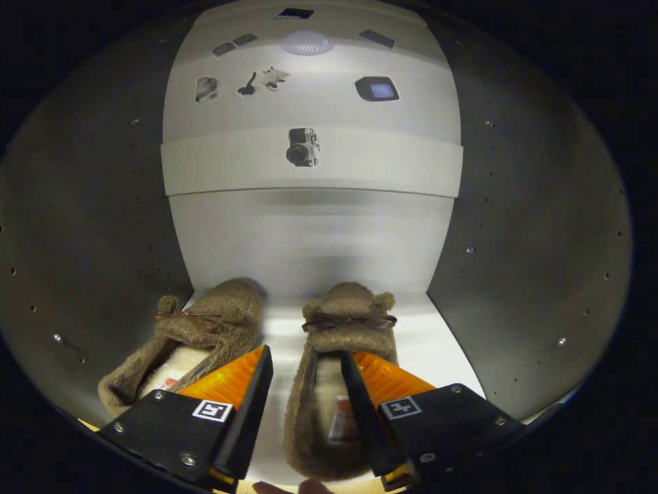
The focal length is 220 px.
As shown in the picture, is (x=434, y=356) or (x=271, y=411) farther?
(x=434, y=356)

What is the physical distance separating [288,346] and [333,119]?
27.0 centimetres

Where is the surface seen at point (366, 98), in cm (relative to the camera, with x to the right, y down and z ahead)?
(4.4, -17.3, 17.8)

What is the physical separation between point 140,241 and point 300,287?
20.0 cm

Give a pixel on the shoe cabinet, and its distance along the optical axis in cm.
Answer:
[311, 233], 24.4 cm

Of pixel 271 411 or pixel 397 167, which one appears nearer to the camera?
pixel 271 411

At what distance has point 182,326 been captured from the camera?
135mm

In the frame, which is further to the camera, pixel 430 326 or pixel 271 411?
pixel 430 326

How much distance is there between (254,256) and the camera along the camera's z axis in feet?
0.830

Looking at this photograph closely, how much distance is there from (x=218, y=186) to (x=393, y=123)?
0.653 feet

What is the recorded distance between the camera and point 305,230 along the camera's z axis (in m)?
0.242

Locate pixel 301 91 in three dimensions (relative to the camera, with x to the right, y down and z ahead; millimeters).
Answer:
(-20, -178, 171)

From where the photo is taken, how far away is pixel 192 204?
0.214m

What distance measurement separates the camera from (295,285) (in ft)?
0.907

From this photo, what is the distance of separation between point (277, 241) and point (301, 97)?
7.16 inches

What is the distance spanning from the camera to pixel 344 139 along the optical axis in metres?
0.199

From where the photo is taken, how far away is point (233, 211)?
224 mm

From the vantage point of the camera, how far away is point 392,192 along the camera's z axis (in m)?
0.228
